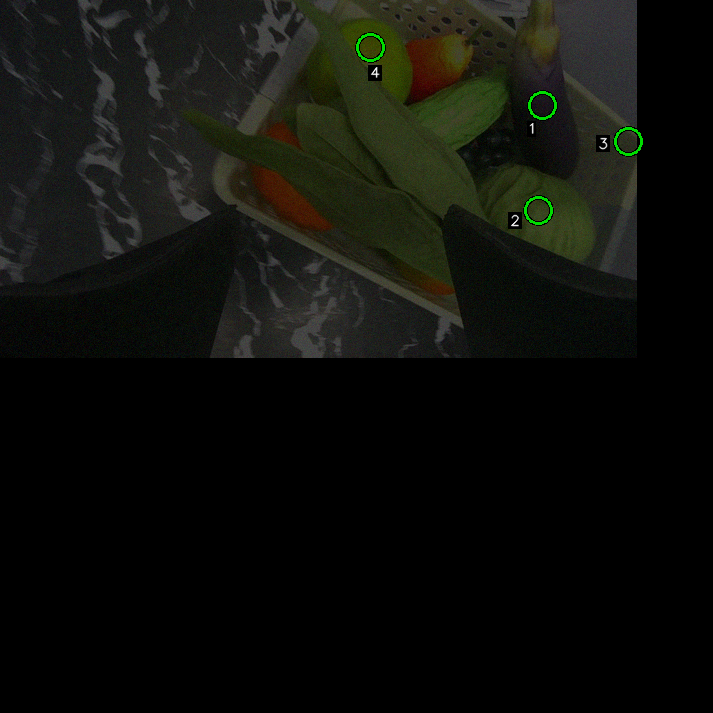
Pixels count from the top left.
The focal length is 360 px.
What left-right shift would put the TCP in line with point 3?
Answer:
247 mm to the right.
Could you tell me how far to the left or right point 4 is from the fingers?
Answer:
21 mm to the right.
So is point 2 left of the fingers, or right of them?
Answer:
Right.
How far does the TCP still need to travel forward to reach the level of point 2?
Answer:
54 mm.
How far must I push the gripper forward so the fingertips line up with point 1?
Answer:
117 mm.
